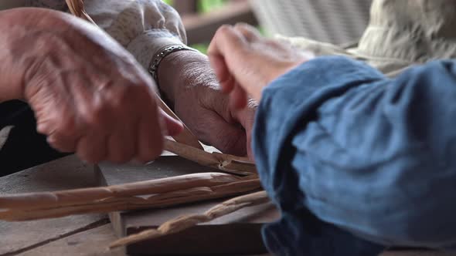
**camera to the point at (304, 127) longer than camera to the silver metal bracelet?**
No

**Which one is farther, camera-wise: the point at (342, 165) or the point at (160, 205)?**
point at (160, 205)

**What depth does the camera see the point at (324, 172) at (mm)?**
739

